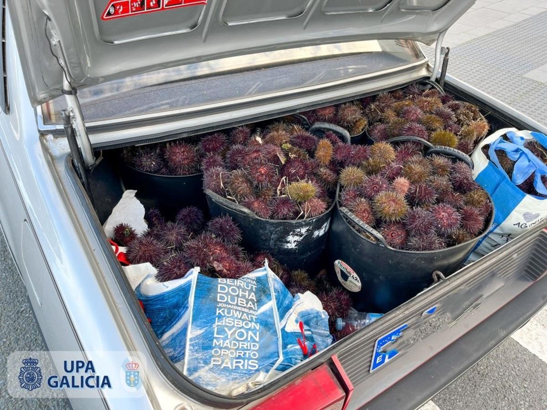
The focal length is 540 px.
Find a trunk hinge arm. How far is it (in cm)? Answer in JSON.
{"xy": [73, 105], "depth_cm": 124.8}
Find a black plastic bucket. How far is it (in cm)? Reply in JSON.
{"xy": [388, 263], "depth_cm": 141.8}
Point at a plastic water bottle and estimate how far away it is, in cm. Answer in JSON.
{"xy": [356, 320], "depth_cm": 150.6}
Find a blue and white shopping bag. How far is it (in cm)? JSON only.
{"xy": [233, 327], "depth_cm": 119.8}
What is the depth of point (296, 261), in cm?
159.3
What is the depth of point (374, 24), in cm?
162.1
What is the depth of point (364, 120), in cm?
191.5
